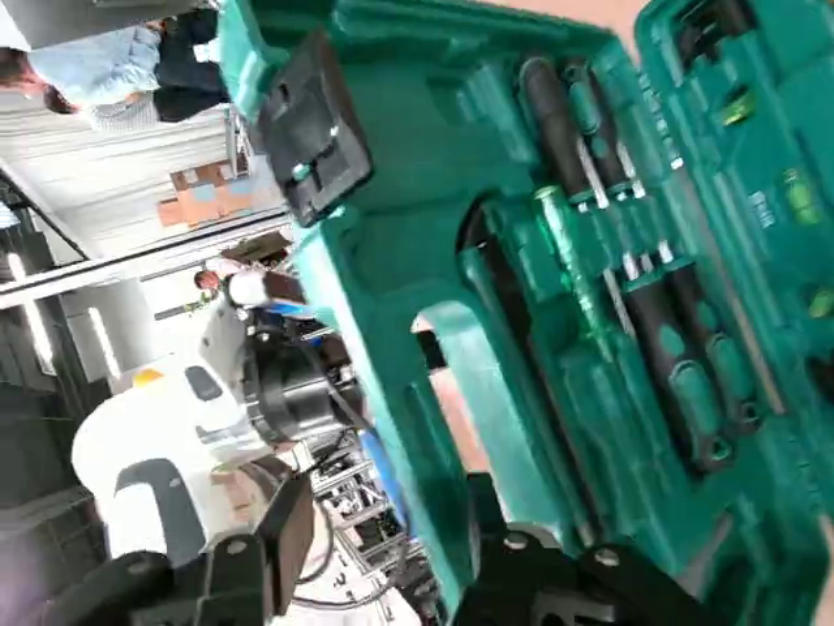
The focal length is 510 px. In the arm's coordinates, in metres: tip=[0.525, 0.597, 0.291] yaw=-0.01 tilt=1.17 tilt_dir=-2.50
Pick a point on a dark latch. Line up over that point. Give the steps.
Dark latch: pixel (313, 123)
Going straight down, the gripper lands at: (456, 460)
Gap right in the picture ≈ -0.064 m
Gap up in the picture ≈ 0.091 m
Picture right, in the arm's axes = (cos(yaw), sin(yaw)) = (cos(-0.01), sin(-0.01)) = (1.000, -0.010)
Picture up, in the arm's axes = (-sin(yaw), cos(yaw)) = (0.010, 1.000)
Move = gap right × picture right + gap up × picture up = -0.064 × (1.000, -0.010) + 0.091 × (0.010, 1.000) = (-0.063, 0.092) m
Goal = tip + move = (0.525, 0.597) + (-0.063, 0.092) = (0.462, 0.689) m
Length of the move = √((-0.063)² + 0.092²) = 0.112 m
Already lined up (within 0.02 m)? 0.112 ≥ 0.02, so no
